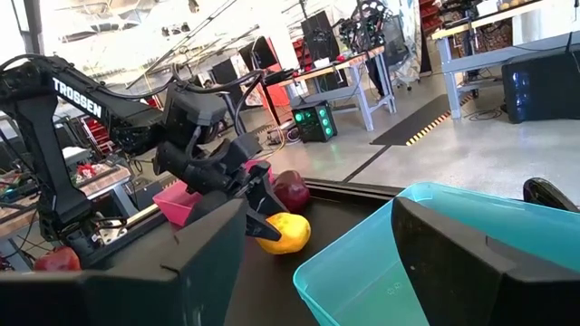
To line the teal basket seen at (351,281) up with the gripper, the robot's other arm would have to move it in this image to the left.
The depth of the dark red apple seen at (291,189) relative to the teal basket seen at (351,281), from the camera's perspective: farther.
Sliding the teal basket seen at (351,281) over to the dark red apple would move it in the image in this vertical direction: up.
